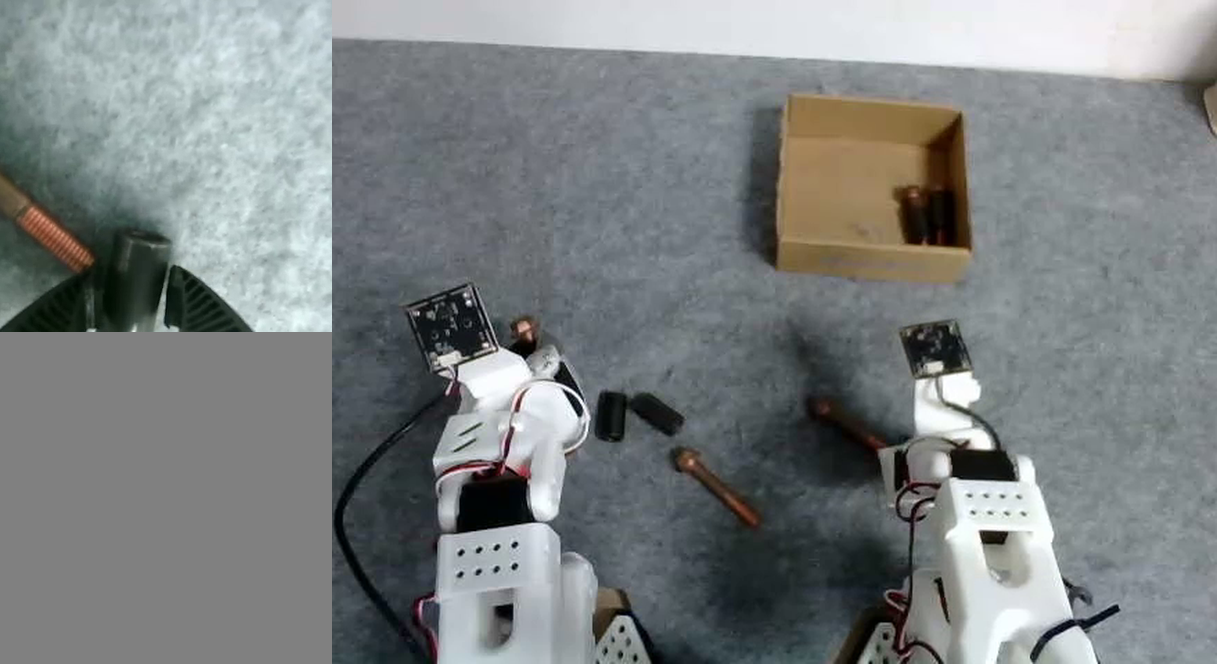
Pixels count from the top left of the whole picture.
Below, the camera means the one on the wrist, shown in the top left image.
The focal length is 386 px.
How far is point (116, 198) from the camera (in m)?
0.119
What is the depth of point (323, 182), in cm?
11.8
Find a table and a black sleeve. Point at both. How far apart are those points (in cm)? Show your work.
Table: pixel (276, 128), depth: about 11.6 cm
Black sleeve: pixel (132, 322), depth: about 10.6 cm
Offset across the image: about 7.0 cm
Depth offset = 11.6 - 10.6 = 1.0 cm
Straight-line distance = sqrt(offset across the image^2 + depth offset^2) = sqrt(7.0^2 + 1.0^2) = 7.1 cm
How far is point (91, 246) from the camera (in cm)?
12.1
